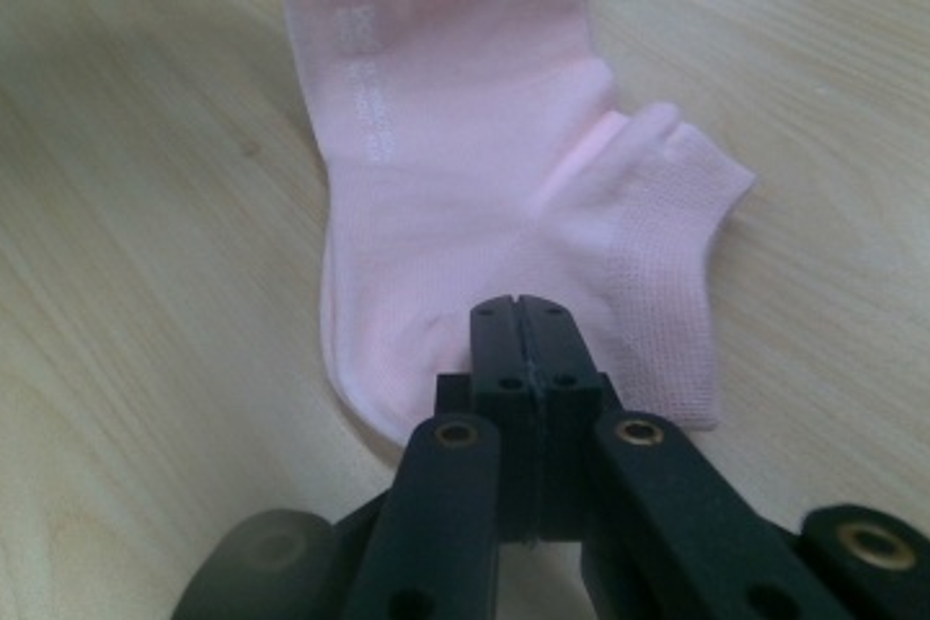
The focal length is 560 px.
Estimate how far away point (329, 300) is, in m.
0.12
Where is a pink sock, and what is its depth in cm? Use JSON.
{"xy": [515, 192], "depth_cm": 12.8}
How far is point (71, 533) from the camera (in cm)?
10.6
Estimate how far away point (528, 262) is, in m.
0.11
